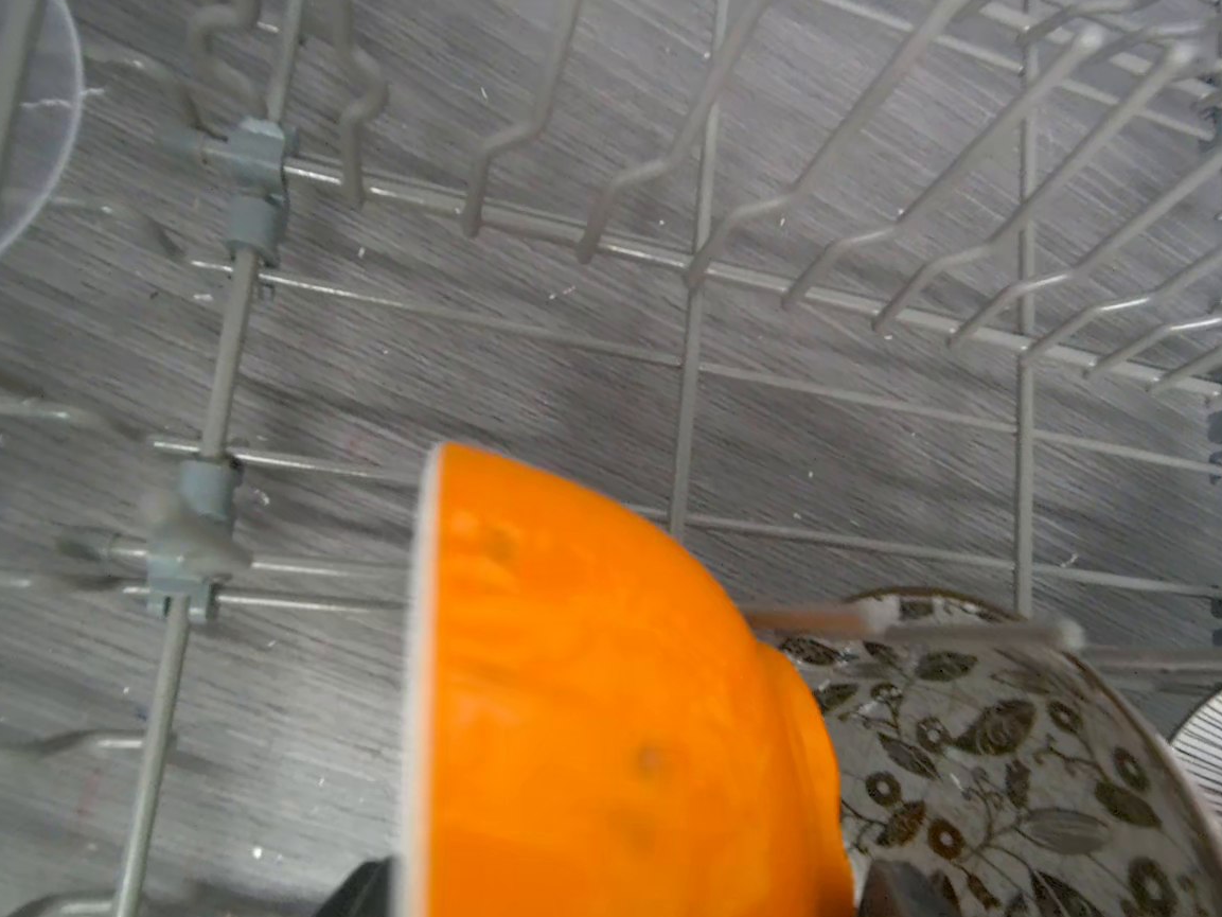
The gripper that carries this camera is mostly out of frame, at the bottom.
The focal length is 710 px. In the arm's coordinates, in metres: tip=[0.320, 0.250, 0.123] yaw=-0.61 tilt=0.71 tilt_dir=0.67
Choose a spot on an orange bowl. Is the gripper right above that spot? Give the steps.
Orange bowl: pixel (608, 786)
Where the gripper would land: (655, 895)
Offset right in the image ~ -0.011 m
Offset up in the image ~ 0.017 m
Image right, in the arm's axes = (cos(yaw), sin(yaw)) = (cos(-0.61), sin(-0.61)) = (0.820, -0.573)
Image up, in the arm's axes = (-sin(yaw), cos(yaw)) = (0.573, 0.820)
Move = offset right * image right + offset up * image up = -0.011 * (0.820, -0.573) + 0.017 * (0.573, 0.820) = (0.001, 0.020) m
Target = tip + move = (0.320, 0.250) + (0.001, 0.020) = (0.321, 0.270) m
Length of the move = sqrt(0.001**2 + 0.020**2) = 0.02002 m
Lined up (within 0.02 m)? 0.02002 >= 0.02, so no
